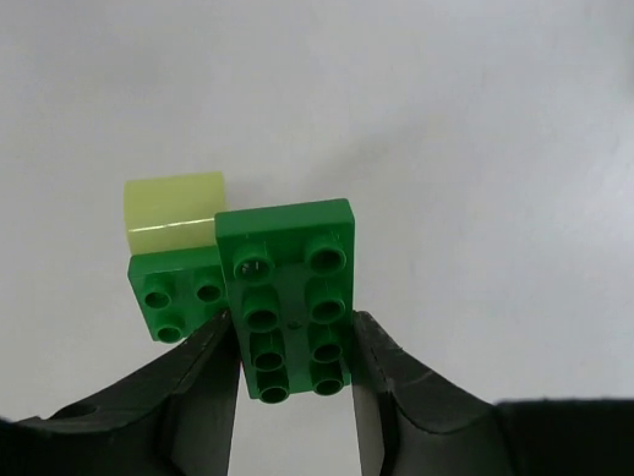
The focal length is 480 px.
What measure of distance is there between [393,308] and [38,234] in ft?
0.692

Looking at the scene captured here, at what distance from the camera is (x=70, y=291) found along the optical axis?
293 mm

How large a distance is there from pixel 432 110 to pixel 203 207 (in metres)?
0.113

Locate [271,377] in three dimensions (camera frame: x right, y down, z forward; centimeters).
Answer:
(-1.3, 4.0, 13.6)

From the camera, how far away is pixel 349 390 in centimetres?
27.6

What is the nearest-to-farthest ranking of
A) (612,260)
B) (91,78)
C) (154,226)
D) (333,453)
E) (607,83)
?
1. (154,226)
2. (607,83)
3. (612,260)
4. (91,78)
5. (333,453)

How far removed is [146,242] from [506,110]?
154 millimetres

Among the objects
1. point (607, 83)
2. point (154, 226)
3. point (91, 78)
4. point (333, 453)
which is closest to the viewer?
point (154, 226)

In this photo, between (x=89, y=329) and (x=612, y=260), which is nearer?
(x=612, y=260)

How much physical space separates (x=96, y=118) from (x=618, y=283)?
0.266 meters

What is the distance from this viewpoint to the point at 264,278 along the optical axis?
0.110 meters

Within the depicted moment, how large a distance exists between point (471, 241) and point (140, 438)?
194 millimetres

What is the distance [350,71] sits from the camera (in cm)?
21.1

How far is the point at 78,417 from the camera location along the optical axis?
6.8cm

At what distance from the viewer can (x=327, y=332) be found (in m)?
0.129

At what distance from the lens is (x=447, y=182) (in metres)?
0.220

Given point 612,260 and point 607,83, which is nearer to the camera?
point 607,83

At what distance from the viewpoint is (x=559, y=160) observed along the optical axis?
0.206 meters

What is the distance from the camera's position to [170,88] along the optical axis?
0.757ft

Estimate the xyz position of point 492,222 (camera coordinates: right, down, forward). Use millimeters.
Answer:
(81, -7, 222)

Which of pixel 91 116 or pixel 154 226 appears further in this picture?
pixel 91 116

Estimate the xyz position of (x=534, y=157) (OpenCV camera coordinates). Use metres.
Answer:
(0.093, -0.035, 0.208)

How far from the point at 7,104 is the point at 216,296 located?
7.45 inches
